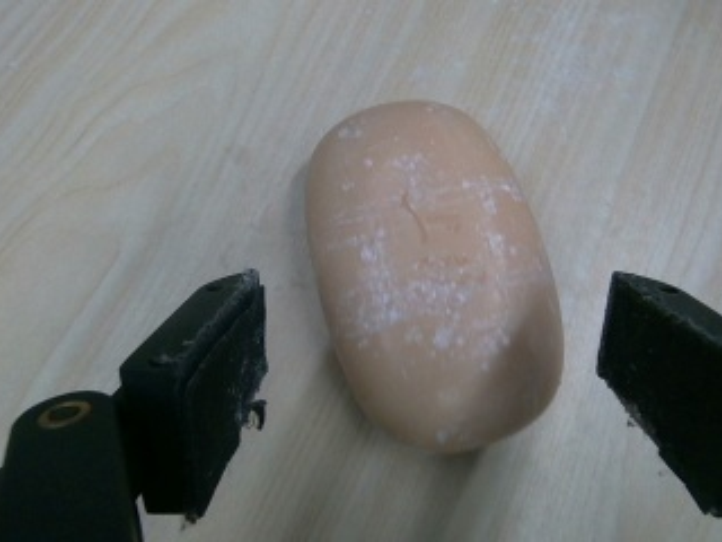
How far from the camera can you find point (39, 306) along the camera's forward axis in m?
0.139

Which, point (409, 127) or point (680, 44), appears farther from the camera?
point (680, 44)

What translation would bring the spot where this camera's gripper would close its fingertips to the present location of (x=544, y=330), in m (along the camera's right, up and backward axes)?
(0.026, -0.008, -0.001)

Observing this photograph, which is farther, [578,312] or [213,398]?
[578,312]

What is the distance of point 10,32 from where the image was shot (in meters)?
0.162

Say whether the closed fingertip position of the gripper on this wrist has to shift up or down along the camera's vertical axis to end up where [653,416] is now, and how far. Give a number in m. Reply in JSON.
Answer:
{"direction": "down", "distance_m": 0.018}

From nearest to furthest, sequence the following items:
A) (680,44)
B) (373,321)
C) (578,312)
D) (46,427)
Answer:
(46,427) < (373,321) < (578,312) < (680,44)

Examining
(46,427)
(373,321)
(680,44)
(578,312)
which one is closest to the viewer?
(46,427)

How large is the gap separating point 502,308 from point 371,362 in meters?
0.032

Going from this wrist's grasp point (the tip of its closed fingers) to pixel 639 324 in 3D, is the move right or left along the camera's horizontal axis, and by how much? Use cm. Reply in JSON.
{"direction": "right", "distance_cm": 3.2}

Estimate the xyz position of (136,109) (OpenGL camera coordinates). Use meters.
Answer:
(-0.069, 0.050, -0.155)

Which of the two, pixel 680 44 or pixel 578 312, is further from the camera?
pixel 680 44

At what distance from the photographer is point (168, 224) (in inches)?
5.70

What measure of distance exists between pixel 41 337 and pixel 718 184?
20.5 centimetres

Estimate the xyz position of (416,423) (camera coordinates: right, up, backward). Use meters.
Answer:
(0.013, -0.034, -0.109)

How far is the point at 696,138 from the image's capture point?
15.2 cm

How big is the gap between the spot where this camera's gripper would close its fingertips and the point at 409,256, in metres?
0.011

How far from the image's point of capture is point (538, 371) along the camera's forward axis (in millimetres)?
111

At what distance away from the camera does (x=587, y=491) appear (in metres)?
0.124

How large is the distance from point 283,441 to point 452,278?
6.2 centimetres

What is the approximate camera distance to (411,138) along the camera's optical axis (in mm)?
121

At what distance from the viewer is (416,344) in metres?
0.108

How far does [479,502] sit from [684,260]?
93mm

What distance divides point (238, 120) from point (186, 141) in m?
0.017

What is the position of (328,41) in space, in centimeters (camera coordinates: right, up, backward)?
(-1.0, 7.6, -16.2)

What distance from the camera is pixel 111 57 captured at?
16.0 cm
